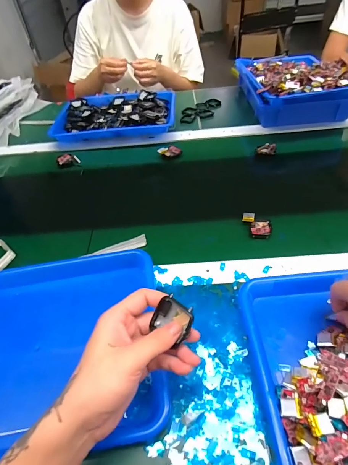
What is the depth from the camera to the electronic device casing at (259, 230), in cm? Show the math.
Opposite edges: (249, 229), (272, 229)
Real size parallel to the image plane: about 3.9 cm
Size in the image = 272 - 249 = 23 px
Focal length: about 280 px
Depth = focal length * real size / size in the image = 280 * 3.9 / 23 = 47.5 cm
